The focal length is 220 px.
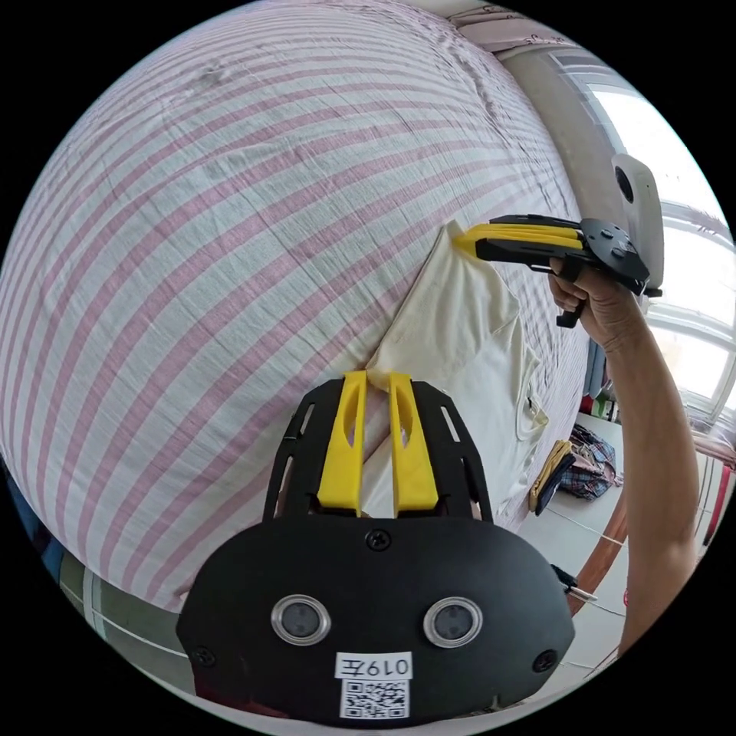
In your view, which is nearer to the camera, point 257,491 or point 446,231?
point 257,491

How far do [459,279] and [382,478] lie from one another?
253mm

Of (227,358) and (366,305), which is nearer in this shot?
(227,358)

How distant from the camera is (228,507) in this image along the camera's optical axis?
0.513ft

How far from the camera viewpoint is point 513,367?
1.136 ft

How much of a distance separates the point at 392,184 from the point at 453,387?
0.804 feet

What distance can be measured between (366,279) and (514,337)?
0.944 feet

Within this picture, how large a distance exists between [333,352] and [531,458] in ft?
2.325

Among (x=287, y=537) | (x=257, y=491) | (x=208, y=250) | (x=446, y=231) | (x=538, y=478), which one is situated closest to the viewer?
(x=287, y=537)

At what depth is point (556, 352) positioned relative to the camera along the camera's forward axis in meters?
0.496

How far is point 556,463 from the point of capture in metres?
0.764

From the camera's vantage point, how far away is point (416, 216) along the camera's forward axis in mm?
189

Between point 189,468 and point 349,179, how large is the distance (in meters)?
0.283

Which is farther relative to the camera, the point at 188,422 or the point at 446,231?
the point at 446,231

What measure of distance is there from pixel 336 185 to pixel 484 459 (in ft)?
1.532

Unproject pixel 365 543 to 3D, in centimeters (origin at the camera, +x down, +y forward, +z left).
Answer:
(4.4, 4.6, 0.1)

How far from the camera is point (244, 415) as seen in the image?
0.489ft

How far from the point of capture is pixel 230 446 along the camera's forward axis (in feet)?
0.482

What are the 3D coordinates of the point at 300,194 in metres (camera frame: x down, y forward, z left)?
(-0.140, 0.130, 0.056)

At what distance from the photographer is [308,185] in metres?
0.131

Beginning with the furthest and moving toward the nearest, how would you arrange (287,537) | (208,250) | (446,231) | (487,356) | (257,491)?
1. (487,356)
2. (446,231)
3. (257,491)
4. (208,250)
5. (287,537)

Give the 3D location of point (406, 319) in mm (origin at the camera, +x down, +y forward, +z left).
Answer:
(-54, 212, -36)

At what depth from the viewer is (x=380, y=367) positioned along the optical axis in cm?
20.3
